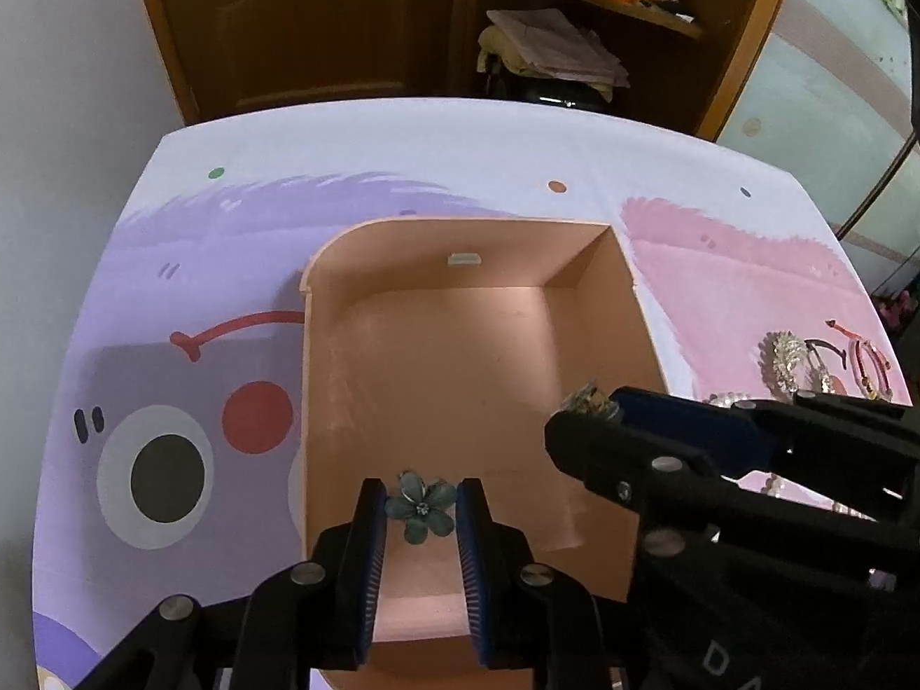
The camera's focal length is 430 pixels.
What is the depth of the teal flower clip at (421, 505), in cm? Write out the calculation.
Actual size ≈ 1.9 cm
Edges: (411, 544), (428, 484)
Size in pixels = √((428 − 411)² + (544 − 484)²) = 62 px
Depth = focal length × actual size ÷ size in pixels = 430 × 1.9 ÷ 62 = 13.2 cm
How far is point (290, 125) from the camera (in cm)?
27.2
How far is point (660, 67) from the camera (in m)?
0.604
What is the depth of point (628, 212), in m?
0.243
